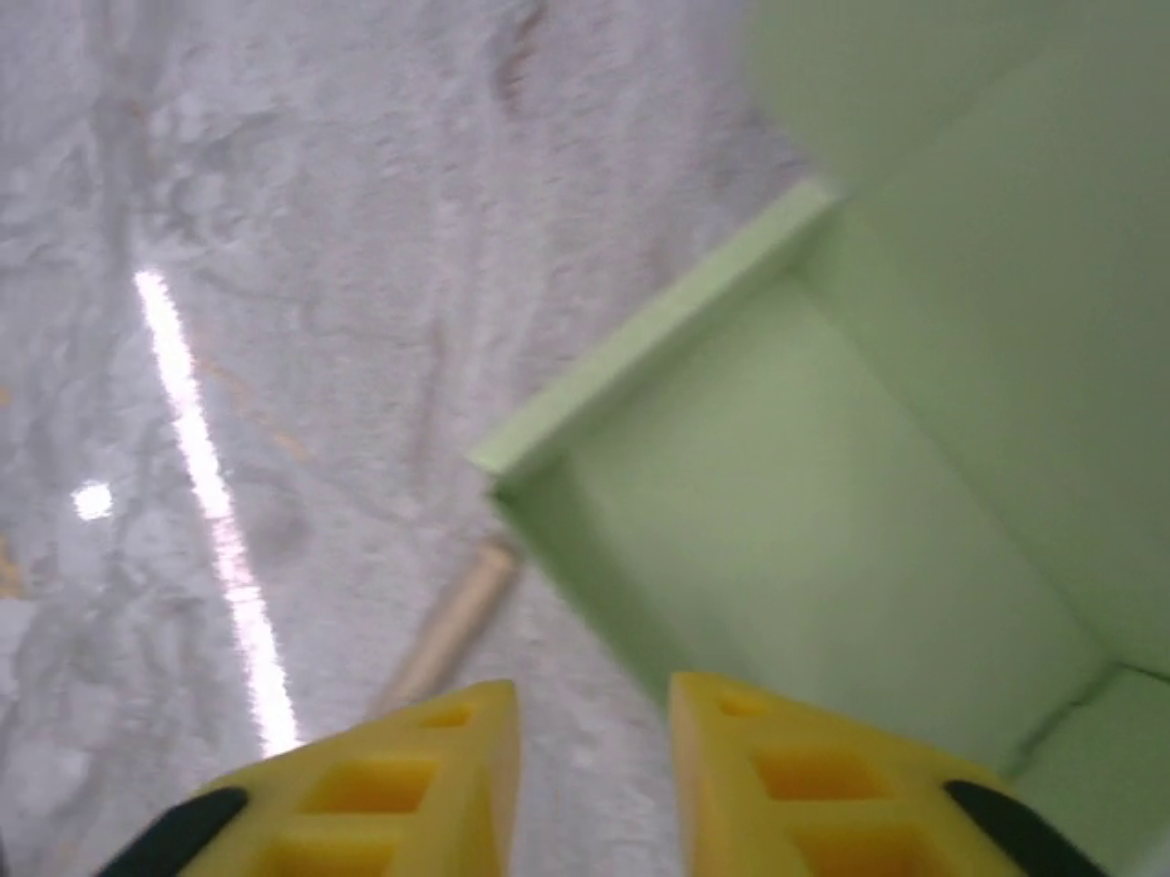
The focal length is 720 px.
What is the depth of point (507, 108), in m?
0.190
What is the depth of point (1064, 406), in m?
0.132
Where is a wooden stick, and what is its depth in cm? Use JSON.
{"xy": [461, 611], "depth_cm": 18.1}
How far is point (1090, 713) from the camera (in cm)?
19.1
